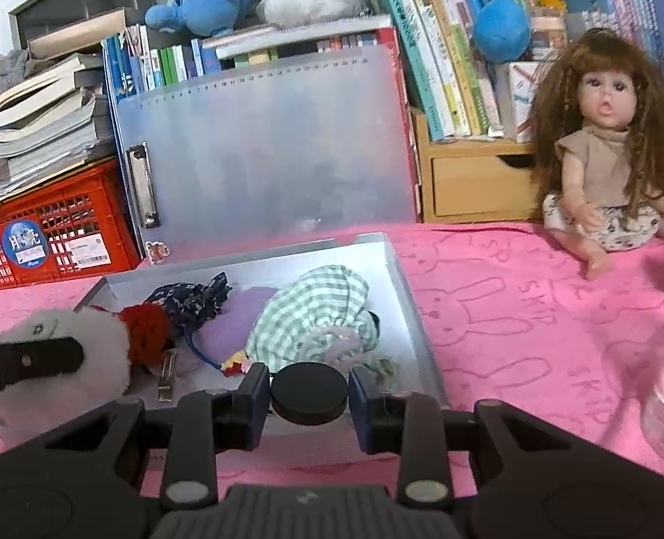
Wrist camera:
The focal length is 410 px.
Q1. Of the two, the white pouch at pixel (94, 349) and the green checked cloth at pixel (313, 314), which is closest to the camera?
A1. the white pouch

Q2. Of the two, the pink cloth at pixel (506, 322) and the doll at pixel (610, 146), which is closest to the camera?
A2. the pink cloth

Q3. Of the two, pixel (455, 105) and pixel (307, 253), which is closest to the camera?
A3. pixel (307, 253)

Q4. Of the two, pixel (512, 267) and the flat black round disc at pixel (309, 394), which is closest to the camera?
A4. the flat black round disc at pixel (309, 394)

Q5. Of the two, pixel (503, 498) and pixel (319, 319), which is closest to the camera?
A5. pixel (503, 498)

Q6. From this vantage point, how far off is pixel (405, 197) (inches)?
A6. 18 in

